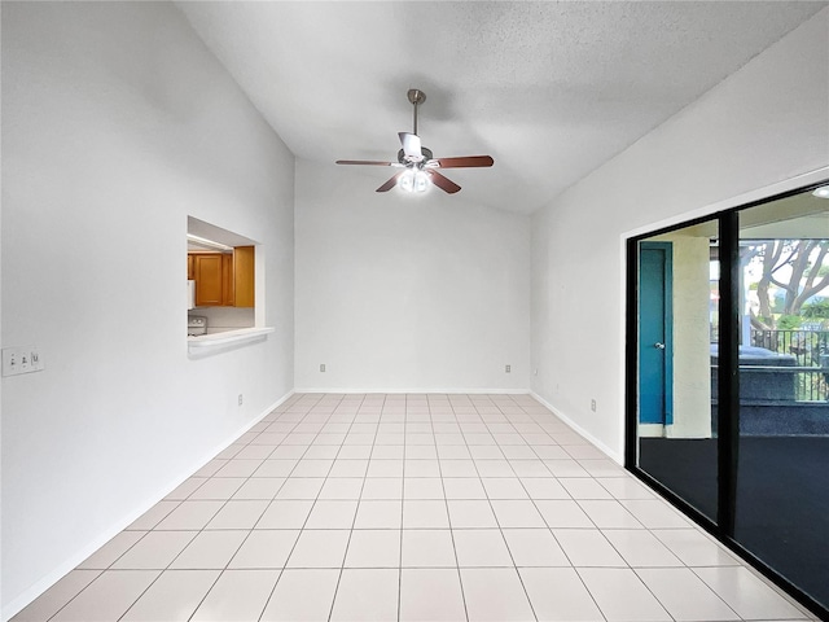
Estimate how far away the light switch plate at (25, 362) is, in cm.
160.4
